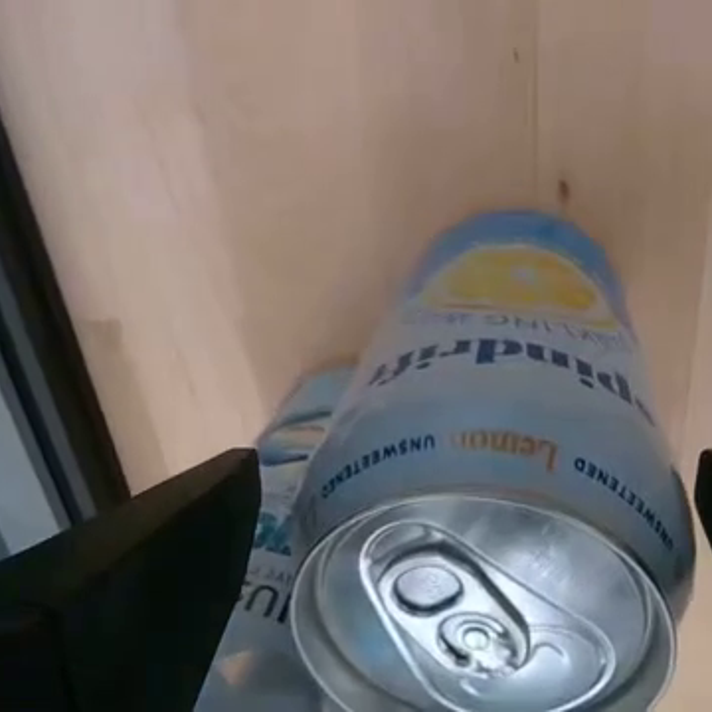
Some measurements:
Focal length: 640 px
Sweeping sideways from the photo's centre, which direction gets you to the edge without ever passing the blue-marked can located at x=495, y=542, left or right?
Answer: left
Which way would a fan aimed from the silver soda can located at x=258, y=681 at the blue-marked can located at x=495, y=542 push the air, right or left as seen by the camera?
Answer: right
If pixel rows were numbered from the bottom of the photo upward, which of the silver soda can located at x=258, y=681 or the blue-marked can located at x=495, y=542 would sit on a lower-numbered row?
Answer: the silver soda can
